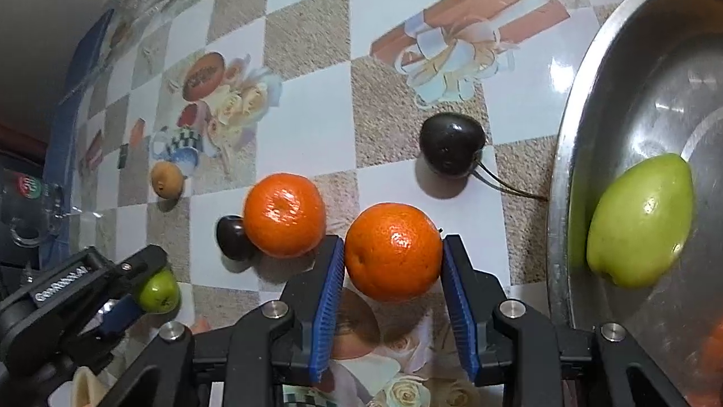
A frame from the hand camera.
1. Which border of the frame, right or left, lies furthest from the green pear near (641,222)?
left
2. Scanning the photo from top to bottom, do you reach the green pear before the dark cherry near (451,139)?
no
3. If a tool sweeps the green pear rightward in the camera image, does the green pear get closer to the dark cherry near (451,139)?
no
